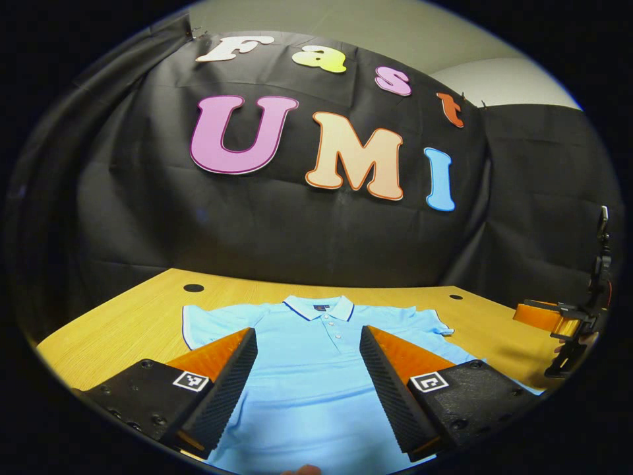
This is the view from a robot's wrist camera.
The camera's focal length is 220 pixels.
Q1. What is the distance between the camera and point (288, 293)?
A1. 56.0 centimetres

Q2. the depth at the shirt at (312, 382)?
A2. 20.5 centimetres

Q3. I want to know how far point (404, 245) is from the camera.
A3. 67.9 centimetres

Q4. How much distance separates the camera from point (303, 401)?
A4. 16.5 centimetres

Q5. I'd like the distance from the camera to point (279, 279).
A5. 63.4 centimetres

Q6. At what distance from the camera does point (420, 309) appear?
A6. 50.6 centimetres

Q7. please estimate depth for point (318, 365)
A7. 25.2 centimetres

